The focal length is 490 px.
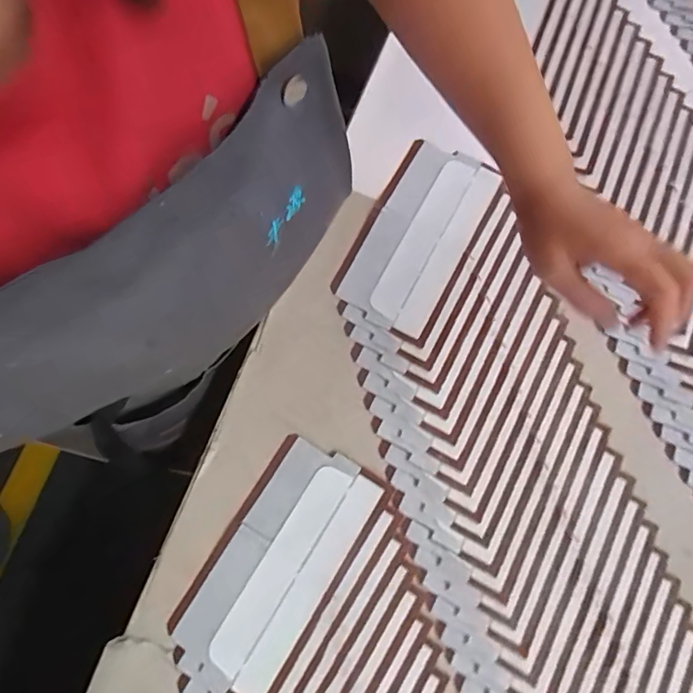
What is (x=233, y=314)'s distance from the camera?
0.288m

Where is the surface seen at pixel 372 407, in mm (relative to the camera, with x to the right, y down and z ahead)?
(28, 67, 542)

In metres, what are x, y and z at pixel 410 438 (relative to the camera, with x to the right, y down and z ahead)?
(0.069, 0.099, 0.533)

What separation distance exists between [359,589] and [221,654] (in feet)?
0.483

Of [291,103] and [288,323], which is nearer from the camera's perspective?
[291,103]

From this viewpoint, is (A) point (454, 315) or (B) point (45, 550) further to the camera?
(B) point (45, 550)

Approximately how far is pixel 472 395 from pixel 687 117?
486 mm

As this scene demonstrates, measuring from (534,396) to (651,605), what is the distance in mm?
235

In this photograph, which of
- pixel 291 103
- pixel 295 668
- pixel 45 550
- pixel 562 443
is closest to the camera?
pixel 291 103

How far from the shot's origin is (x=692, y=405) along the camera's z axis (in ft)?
1.786

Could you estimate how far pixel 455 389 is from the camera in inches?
21.28

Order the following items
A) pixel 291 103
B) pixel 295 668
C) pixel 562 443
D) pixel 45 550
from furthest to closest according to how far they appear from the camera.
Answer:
pixel 45 550
pixel 562 443
pixel 295 668
pixel 291 103

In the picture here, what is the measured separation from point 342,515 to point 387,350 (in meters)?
0.183

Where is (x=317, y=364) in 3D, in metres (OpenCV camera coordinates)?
(-0.032, 0.020, 0.549)

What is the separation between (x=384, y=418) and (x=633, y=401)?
11.05 inches

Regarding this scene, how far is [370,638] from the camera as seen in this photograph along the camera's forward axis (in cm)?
49.1

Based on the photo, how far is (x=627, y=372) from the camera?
557 mm

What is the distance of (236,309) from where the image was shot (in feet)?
0.934

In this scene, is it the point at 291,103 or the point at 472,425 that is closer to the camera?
the point at 291,103

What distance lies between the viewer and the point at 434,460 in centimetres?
52.6

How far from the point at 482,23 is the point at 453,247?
0.904ft

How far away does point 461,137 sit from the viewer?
0.596 meters

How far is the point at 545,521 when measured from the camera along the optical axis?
1.696 ft
